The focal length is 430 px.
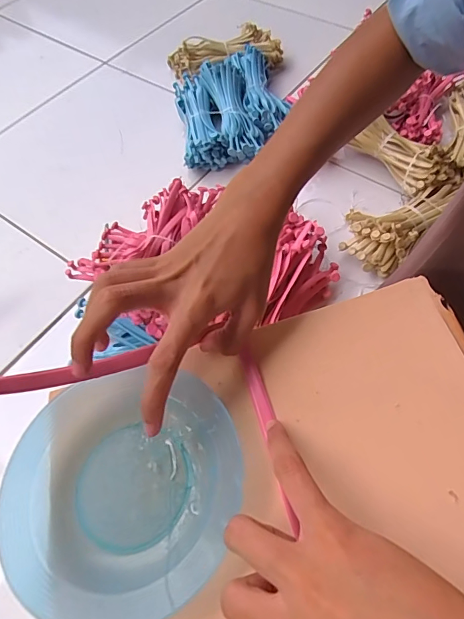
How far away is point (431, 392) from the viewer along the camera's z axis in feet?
0.921

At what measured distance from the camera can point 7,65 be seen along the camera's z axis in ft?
3.156

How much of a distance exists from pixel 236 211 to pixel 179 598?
0.211 meters

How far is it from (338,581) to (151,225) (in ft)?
1.662

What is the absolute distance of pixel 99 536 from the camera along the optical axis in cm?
26.2

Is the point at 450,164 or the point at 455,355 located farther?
the point at 450,164

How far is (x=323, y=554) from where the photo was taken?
0.202m

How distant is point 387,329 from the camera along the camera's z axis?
0.302 meters

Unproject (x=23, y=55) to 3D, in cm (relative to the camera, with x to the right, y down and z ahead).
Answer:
(-46.0, -56.5, 92.4)

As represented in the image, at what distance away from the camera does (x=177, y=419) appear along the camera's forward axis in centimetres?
28.4

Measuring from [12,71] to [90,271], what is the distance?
27.87 inches

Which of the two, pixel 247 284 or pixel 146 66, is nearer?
pixel 247 284

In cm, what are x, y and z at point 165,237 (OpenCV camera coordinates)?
(-8.4, -9.4, 54.8)

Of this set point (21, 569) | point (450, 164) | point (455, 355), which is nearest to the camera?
point (21, 569)

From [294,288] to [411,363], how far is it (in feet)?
0.870

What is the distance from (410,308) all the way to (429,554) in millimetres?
148

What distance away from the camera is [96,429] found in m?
0.285

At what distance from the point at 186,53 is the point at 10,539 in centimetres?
80.7

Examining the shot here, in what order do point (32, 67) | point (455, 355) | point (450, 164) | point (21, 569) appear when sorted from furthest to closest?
point (32, 67) > point (450, 164) > point (455, 355) > point (21, 569)

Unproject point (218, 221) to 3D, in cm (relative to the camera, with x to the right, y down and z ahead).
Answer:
(-0.8, -5.9, 27.8)

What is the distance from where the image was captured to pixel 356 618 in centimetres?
18.3

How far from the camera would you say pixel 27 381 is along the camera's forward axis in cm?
24.8

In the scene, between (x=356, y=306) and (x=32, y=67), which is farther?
(x=32, y=67)
